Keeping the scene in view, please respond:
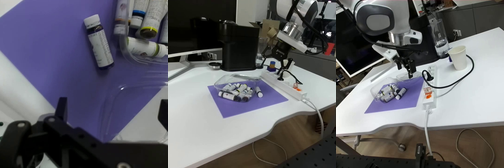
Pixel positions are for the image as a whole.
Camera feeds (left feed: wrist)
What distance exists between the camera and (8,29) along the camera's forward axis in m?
0.215

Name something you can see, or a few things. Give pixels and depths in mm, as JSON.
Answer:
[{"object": "loose bottle", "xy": [98, 43], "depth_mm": 240}, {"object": "purple mat", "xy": [43, 41], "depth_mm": 234}]

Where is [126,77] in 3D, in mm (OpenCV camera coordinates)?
(73, -10, 297)

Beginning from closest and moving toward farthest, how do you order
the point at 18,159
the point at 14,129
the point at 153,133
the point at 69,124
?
the point at 18,159, the point at 14,129, the point at 69,124, the point at 153,133

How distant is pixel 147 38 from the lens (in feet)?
0.842

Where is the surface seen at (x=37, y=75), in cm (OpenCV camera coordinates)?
(-6.5, -1.2, 23.8)

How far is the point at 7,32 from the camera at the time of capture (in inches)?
8.45

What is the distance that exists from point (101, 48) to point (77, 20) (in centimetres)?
5.5

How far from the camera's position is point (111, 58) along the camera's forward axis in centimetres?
25.0

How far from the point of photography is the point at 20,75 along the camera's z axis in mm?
230

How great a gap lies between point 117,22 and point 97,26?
0.037 meters

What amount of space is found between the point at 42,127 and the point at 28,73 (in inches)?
5.38

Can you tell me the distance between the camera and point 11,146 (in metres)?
0.088

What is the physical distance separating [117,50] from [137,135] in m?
0.170

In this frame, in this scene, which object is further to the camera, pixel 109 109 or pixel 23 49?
pixel 109 109

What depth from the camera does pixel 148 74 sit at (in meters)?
0.316

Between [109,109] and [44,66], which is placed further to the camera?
[109,109]

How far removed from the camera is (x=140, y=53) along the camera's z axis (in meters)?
0.270
